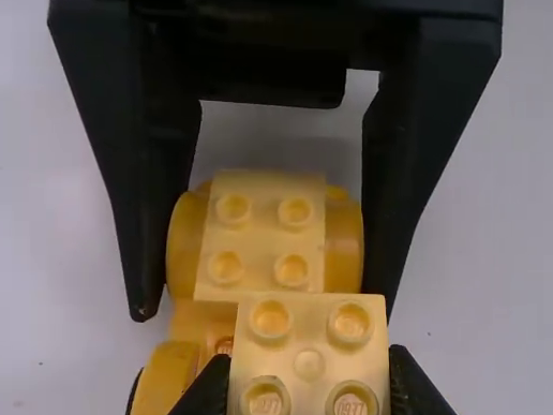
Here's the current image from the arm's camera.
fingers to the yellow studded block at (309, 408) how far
Around 14 millimeters.

